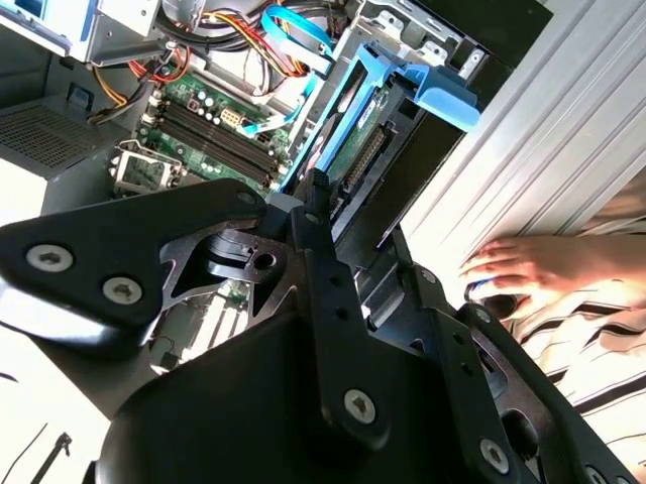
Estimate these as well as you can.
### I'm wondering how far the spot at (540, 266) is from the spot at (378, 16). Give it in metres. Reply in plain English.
The 3D distance between the spot at (378, 16) and the spot at (540, 266) comes to 0.349 m.

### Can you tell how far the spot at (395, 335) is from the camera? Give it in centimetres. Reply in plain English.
In camera coordinates, the spot at (395, 335) has a depth of 11.7 cm.

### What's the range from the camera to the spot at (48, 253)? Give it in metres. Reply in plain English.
The z-distance from the camera to the spot at (48, 253) is 0.068 m.

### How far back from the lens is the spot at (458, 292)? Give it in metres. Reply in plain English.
The z-distance from the camera to the spot at (458, 292) is 0.545 m.

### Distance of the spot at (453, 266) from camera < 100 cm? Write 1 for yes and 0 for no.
1

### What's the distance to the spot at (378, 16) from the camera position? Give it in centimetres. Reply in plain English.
Seen from the camera, the spot at (378, 16) lies at a depth of 25.4 cm.

